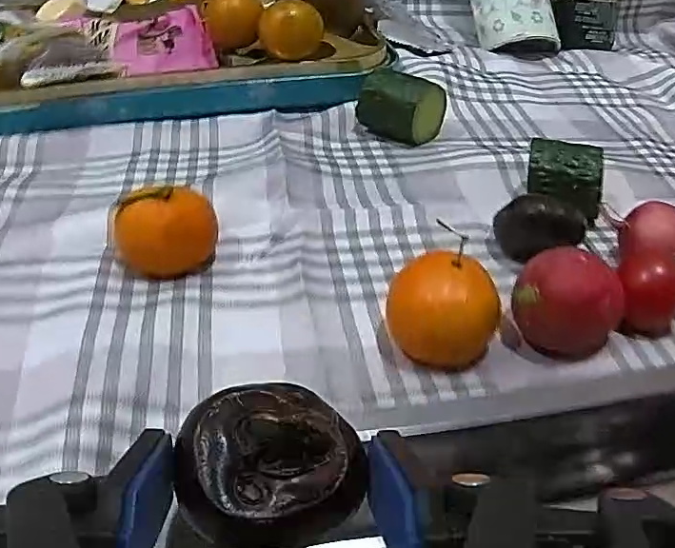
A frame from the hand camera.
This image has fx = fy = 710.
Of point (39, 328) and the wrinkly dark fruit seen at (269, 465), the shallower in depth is the wrinkly dark fruit seen at (269, 465).
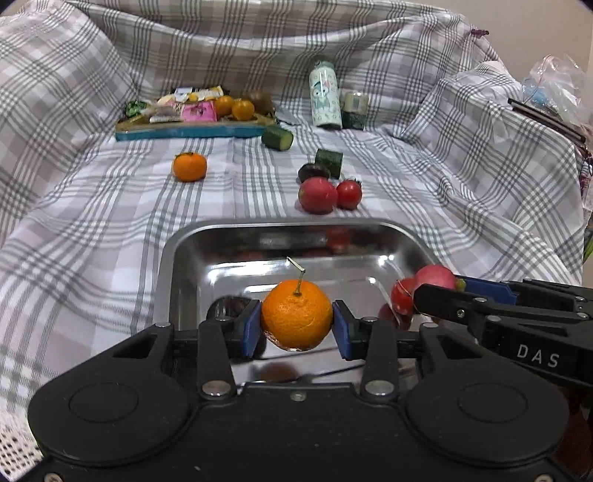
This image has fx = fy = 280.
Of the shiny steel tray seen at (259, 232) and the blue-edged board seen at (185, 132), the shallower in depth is the shiny steel tray.
